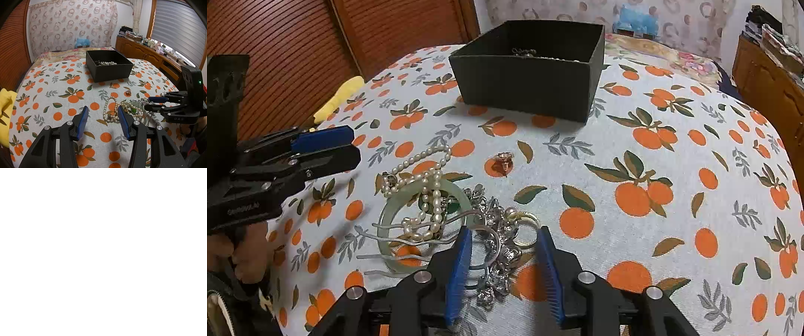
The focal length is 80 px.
Is the spot at pixel [123, 30] or is the orange-print cloth at [64, 98] the farther one from the camera?

The spot at pixel [123, 30]

Depth to the wooden sideboard at [148, 54], please.

Approx. 1238 mm

How far is the orange-print cloth at [64, 98] away from the wooden sideboard at [148, 54]?

Approx. 1576 mm

camera to the spot at pixel [147, 55] distance pls

Approx. 1273 mm

The black open box at [110, 70] or the spot at pixel [132, 42]: which one is farther away from the camera?

The spot at pixel [132, 42]

For this image, determine the depth of the spot at pixel [158, 87].

Approx. 264 mm

